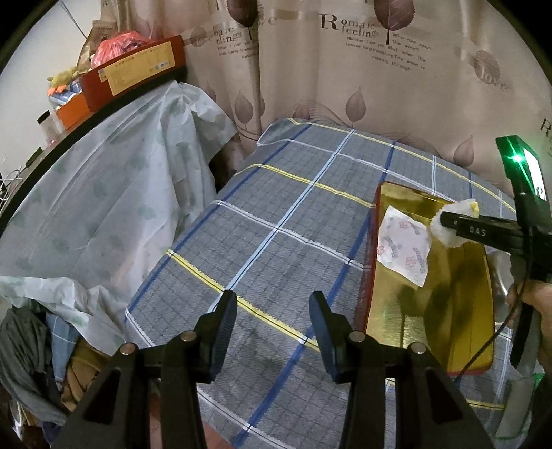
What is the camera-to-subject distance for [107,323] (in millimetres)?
476

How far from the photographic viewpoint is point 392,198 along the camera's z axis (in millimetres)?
270

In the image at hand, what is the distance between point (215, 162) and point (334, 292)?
786mm

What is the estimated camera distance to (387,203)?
10.92 inches

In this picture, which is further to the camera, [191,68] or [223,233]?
[191,68]

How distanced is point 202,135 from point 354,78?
0.552m

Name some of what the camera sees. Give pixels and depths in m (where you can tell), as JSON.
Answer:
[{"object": "curtain", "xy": [345, 69], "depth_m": 0.340}, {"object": "plastic-covered shelf", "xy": [103, 172], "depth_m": 0.437}, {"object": "pack", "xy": [403, 245], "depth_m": 0.234}, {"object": "tray", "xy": [448, 311]}]

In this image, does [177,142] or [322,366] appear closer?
[322,366]

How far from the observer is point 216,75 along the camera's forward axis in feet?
1.627

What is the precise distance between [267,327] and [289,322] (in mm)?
23

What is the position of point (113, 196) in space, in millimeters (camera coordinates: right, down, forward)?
(-475, -123, 495)

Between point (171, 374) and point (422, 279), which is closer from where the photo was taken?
point (171, 374)

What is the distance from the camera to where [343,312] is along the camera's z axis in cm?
21.0

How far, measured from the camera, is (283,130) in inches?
18.27

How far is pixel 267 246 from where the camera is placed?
0.269 metres

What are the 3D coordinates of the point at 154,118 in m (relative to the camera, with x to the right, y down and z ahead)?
(-0.361, -0.363, 0.500)

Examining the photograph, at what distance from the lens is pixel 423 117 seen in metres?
0.320

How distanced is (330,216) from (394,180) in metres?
0.160
